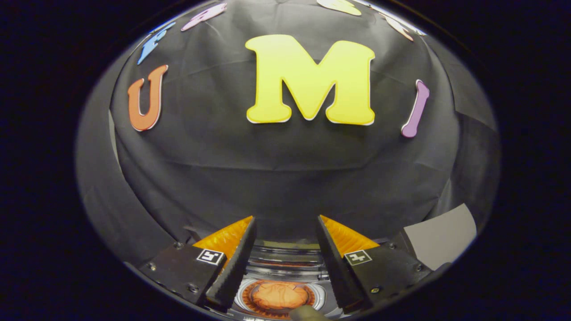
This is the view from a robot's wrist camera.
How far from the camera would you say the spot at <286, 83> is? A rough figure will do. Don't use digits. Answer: Thirty-one centimetres.
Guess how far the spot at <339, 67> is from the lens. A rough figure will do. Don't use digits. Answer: Twenty-eight centimetres.
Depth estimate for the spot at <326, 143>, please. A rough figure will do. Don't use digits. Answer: Forty centimetres.
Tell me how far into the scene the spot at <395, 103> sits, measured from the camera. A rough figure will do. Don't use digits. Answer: Thirty-three centimetres.
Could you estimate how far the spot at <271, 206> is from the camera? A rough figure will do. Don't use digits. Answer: Fifty-two centimetres.
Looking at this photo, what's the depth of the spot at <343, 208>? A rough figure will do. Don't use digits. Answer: Fifty-four centimetres.
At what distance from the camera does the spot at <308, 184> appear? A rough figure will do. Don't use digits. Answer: Forty-seven centimetres.
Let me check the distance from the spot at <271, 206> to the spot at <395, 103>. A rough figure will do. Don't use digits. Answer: Sixty-one centimetres.
